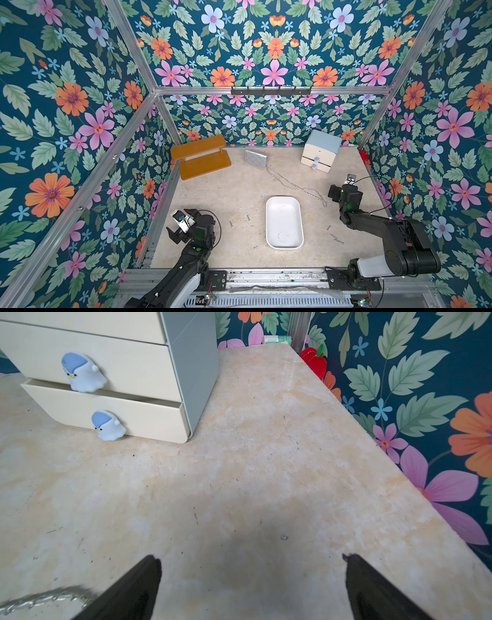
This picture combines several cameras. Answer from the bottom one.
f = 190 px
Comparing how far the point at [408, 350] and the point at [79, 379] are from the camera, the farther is the point at [408, 350].
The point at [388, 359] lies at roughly 27 cm from the camera.
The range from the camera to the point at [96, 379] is 17 cm.
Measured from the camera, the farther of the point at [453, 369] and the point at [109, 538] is the point at [453, 369].
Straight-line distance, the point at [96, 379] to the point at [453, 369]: 37 cm.
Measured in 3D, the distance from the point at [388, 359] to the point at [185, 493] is 32 cm.
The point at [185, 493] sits 20 cm from the camera.
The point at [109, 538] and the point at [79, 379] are 13 cm apart.
